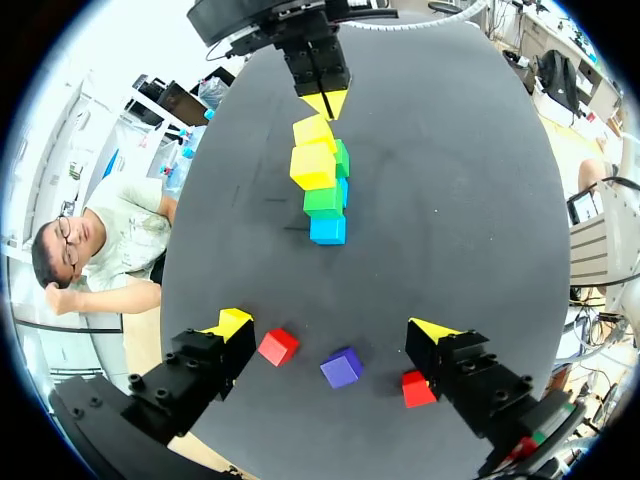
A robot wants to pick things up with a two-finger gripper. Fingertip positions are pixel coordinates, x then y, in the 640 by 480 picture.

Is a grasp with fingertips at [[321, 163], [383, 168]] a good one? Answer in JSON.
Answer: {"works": false, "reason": "finger_hits_object"}

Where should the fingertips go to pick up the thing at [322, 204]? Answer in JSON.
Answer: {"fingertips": [[294, 196], [344, 127]]}

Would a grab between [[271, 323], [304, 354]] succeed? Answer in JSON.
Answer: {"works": true}

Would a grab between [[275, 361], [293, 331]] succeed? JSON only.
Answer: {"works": true}

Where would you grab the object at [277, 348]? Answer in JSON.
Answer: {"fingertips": [[265, 332], [300, 359]]}

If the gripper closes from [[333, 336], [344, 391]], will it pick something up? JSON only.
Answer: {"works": true}

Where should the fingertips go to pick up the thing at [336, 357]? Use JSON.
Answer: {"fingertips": [[314, 358], [376, 369]]}

